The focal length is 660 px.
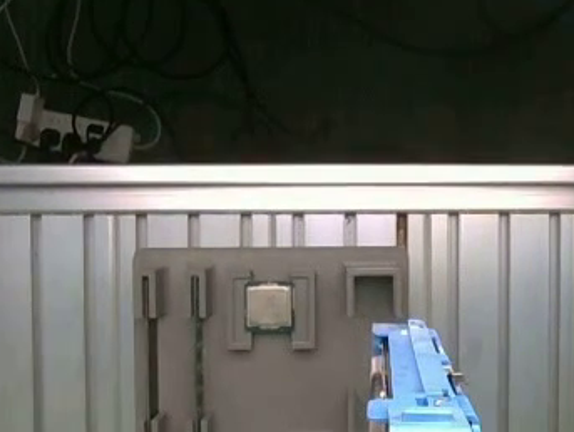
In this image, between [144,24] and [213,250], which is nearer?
[213,250]

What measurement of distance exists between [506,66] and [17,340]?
1.08 metres

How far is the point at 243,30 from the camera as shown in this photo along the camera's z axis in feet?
4.40

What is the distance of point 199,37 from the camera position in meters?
1.35

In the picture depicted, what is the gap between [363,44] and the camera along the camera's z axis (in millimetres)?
1320

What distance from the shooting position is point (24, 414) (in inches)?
20.82

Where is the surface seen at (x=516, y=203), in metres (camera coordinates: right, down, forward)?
(0.177, -0.010, 0.493)

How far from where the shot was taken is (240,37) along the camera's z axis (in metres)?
1.34

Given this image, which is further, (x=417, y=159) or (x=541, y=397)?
(x=417, y=159)

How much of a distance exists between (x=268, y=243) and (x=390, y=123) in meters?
0.86

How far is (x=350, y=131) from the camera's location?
52.21 inches

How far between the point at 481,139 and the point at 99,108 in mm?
765

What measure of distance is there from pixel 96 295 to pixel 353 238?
20.0 centimetres

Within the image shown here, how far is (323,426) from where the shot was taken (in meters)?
0.50

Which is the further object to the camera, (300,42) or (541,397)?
(300,42)

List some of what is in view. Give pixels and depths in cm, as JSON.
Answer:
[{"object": "disk", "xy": [422, 431], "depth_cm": 13.6}, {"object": "grey fixture plate", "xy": [270, 399], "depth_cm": 50.1}, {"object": "processor chip", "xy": [270, 303], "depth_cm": 49.1}]

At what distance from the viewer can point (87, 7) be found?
1.38m

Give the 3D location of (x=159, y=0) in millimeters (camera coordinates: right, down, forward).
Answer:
(-247, -425, 1360)
